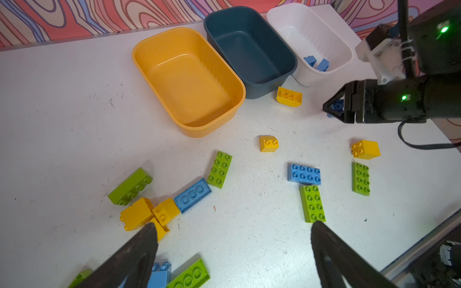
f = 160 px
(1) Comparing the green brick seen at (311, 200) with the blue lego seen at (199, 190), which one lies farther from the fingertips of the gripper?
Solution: The green brick.
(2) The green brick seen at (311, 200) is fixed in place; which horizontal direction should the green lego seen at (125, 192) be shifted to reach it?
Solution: Right.
